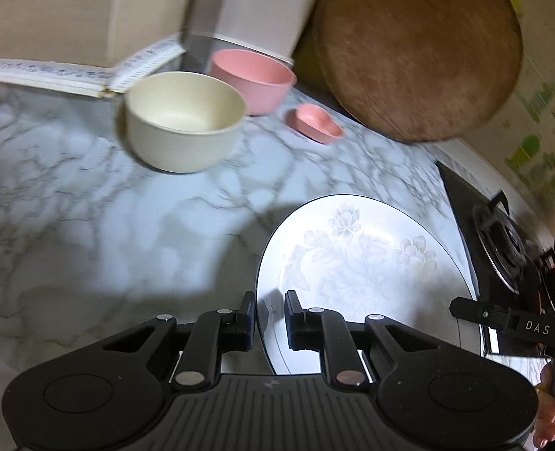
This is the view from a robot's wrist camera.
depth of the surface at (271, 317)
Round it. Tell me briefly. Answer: The range from the camera to the surface at (271, 317) is 5 inches.
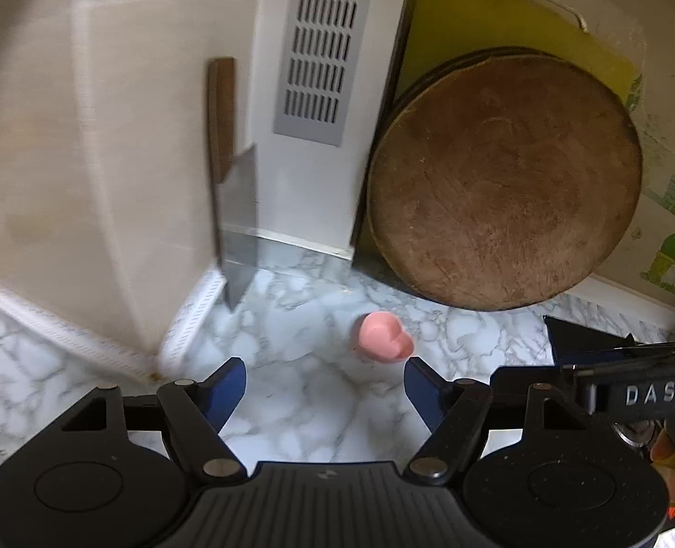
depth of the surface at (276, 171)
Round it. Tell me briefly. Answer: The range from the camera to the surface at (276, 171) is 16 inches.
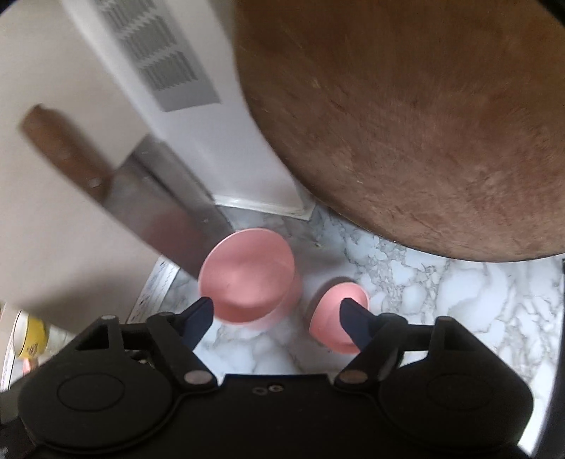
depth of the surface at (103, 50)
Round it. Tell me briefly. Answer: The range from the camera to the surface at (103, 50) is 6 inches.
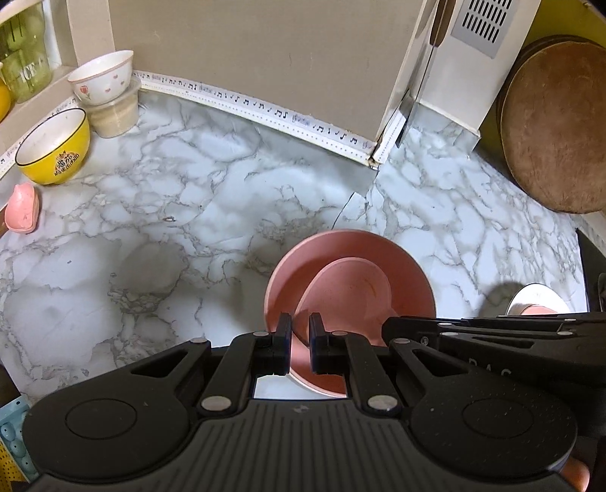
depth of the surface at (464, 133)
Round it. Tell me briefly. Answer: The range from the camera to the surface at (464, 133) is 16 inches.
